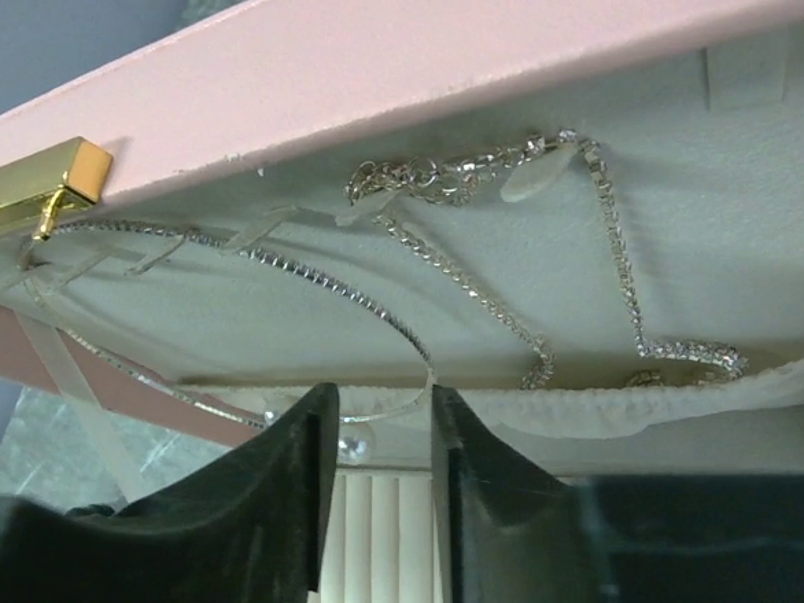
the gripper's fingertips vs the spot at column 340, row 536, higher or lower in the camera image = higher
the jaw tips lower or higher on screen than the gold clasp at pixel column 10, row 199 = lower
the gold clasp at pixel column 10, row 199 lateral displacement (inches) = left: 1.8
